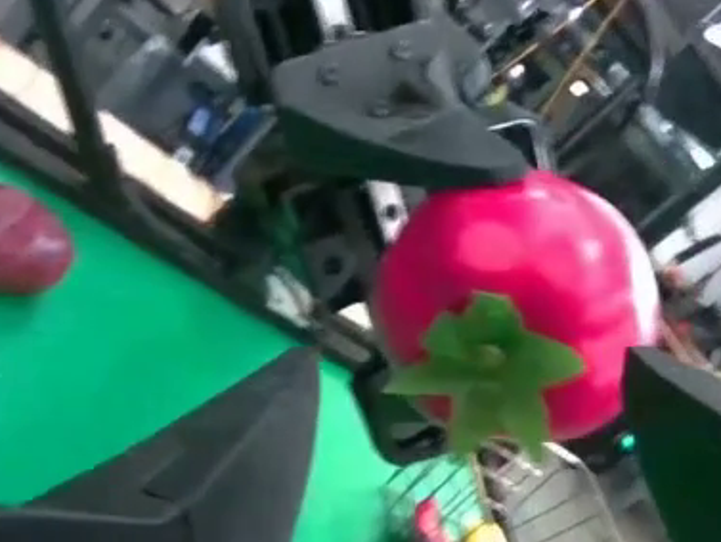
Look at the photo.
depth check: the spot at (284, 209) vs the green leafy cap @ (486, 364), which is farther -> spot at (284, 209)
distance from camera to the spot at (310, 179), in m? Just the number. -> 0.21
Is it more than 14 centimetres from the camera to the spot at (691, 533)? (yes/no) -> No.
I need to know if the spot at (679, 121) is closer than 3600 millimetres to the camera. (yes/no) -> No.
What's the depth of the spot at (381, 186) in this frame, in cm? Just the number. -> 22
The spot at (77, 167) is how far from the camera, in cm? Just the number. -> 57
